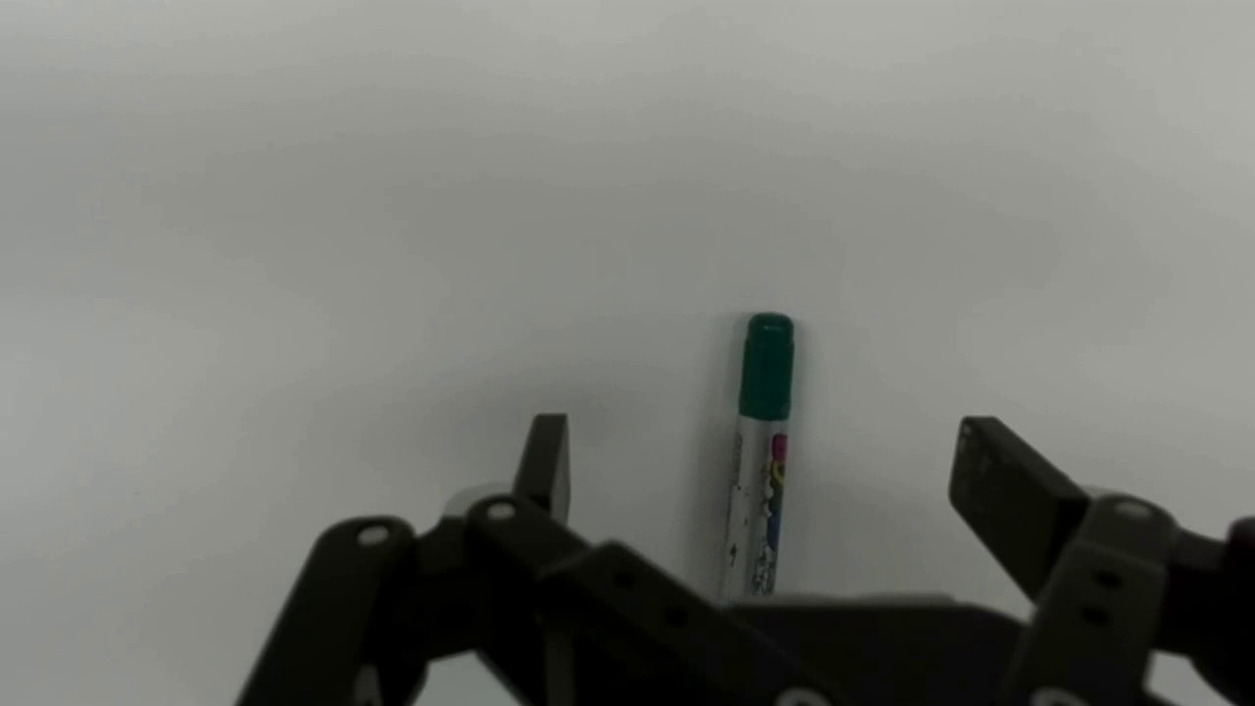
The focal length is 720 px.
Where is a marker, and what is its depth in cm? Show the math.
Pixel: (760, 449)
Edge pixels: (734, 455), (785, 460)
Apparent size = sqrt((785 - 734)**2 + (460 - 455)**2) = 51 px
Physical size ~ 1.7 cm
Distance = focal length * physical size / apparent size = 720 * 1.7 / 51 = 24.0 cm
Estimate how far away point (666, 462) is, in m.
0.255
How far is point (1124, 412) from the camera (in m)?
0.254
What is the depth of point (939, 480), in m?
0.258
